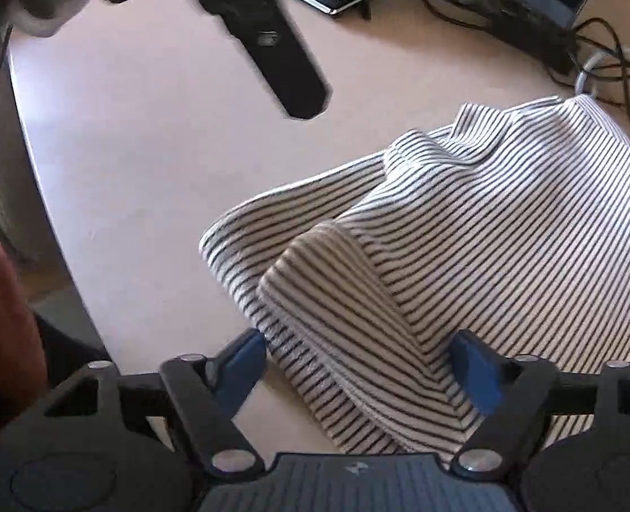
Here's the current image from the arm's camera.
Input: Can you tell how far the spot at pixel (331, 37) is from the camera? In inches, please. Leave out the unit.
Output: 13.6
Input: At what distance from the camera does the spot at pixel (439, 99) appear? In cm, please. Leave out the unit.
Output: 31.5
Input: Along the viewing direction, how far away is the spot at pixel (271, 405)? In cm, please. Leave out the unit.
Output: 16.8
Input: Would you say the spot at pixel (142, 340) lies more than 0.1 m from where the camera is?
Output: yes
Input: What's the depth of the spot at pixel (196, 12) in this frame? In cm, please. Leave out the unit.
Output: 34.6
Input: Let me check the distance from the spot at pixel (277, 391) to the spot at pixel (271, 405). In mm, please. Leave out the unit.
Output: 7
